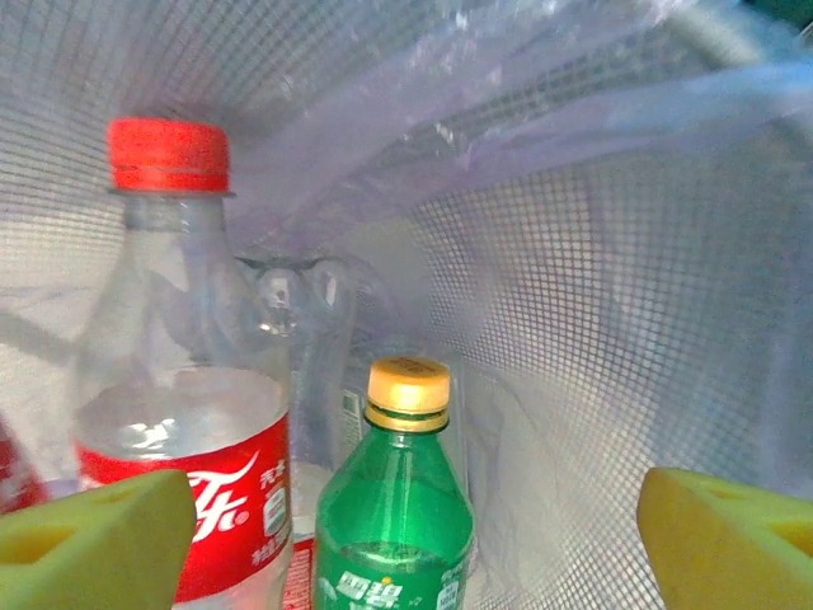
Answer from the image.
<question>If crop_x is updated from the green bottle at <393, 528>'s center x to the red-cap bottle at <178, 420>'s center x, does the crop move toward the right or left?</question>
<answer>Left.</answer>
<question>For someone facing the camera, would it be right to tell them the red-cap bottle at <178, 420> is on their left compared to the green bottle at <393, 528>?</question>
<answer>No.</answer>
